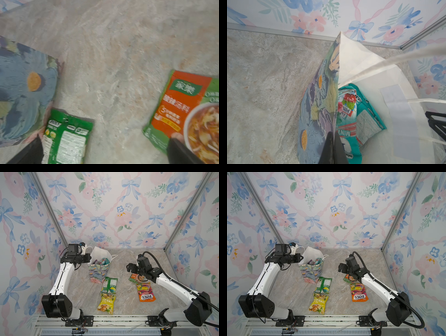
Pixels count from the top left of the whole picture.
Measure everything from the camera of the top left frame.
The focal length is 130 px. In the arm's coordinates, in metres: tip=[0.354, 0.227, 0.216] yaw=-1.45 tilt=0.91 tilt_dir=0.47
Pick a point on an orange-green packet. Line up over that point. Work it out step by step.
Orange-green packet: pixel (205, 119)
Going straight down, the gripper lands at: (142, 133)
Error right in the image ≈ 0.101 m
Error up in the image ≈ 0.019 m
Image right, in the arm's axes = (cos(yaw), sin(yaw)) = (cos(-1.45), sin(-1.45)) = (0.121, -0.993)
Image up, in the arm's axes = (-sin(yaw), cos(yaw)) = (0.993, 0.121)
Move = error right · image right + error up · image up = 0.101 · (0.121, -0.993) + 0.019 · (0.993, 0.121) = (0.031, -0.098) m
Goal = tip + move = (0.354, 0.227) + (0.031, -0.098) = (0.385, 0.129) m
Distance to move = √(0.031² + (-0.098)²) = 0.103 m
Lined up before moving (within 0.02 m)? 0.103 ≥ 0.02, so no
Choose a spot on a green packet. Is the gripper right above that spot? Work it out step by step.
Green packet: pixel (66, 146)
Going straight down, the gripper lands at: (142, 133)
Error right in the image ≈ -0.160 m
Error up in the image ≈ -0.025 m
Image right, in the arm's axes = (cos(yaw), sin(yaw)) = (cos(-1.45), sin(-1.45)) = (0.121, -0.993)
Image up, in the arm's axes = (-sin(yaw), cos(yaw)) = (0.993, 0.121)
Move = error right · image right + error up · image up = -0.160 · (0.121, -0.993) + (-0.025) · (0.993, 0.121) = (-0.044, 0.156) m
Goal = tip + move = (0.354, 0.227) + (-0.044, 0.156) = (0.310, 0.383) m
Distance to move = √((-0.044)² + 0.156²) = 0.162 m
Lined up (within 0.02 m)? 0.162 ≥ 0.02, so no
